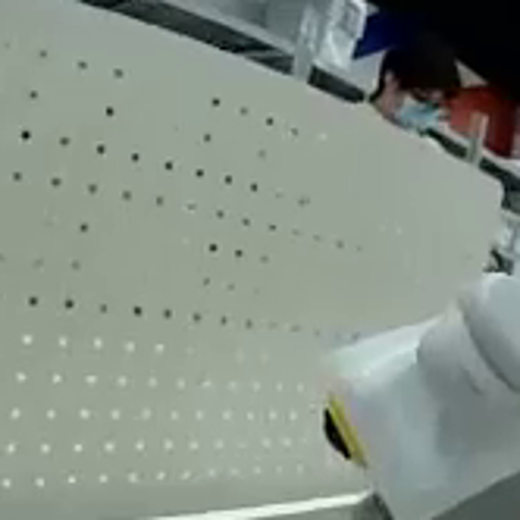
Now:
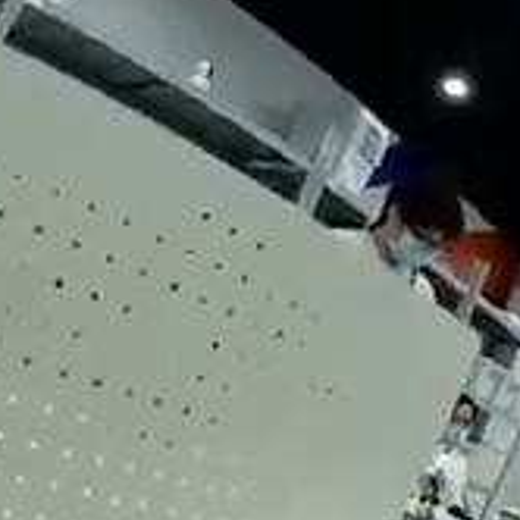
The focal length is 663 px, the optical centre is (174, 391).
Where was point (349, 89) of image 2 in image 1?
out of view
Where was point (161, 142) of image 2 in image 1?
[193, 53]
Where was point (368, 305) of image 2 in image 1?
[398, 170]
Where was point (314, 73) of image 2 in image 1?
out of view
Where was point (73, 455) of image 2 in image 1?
[165, 350]
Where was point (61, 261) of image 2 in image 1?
[125, 175]
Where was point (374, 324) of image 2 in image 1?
[407, 187]
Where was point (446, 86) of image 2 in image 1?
out of view
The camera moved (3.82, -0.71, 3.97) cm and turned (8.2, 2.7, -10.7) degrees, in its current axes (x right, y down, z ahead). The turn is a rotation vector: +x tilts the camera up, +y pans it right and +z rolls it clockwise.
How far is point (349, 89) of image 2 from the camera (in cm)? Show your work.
In image 1: out of view, so can't triangulate
Depth by eye ≈ 350.9 cm
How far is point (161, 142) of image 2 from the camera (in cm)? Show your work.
In image 1: (193, 53)
Lens distortion: too large to triangulate
Depth by eye ≈ 40.0 cm
